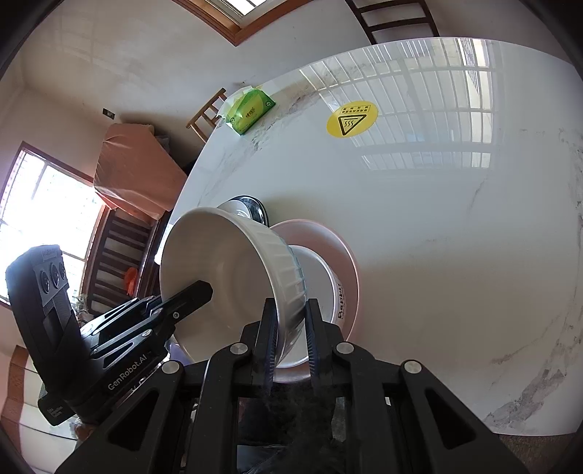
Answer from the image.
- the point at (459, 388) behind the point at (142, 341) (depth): 3.0 cm
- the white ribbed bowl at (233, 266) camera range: 17.0 cm
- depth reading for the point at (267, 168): 41.0 cm
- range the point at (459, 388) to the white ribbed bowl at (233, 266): 23.3 cm
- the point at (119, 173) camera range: 165.4 cm
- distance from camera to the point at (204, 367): 7.0 cm
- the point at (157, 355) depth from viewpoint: 10.5 cm
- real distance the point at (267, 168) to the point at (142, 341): 37.4 cm
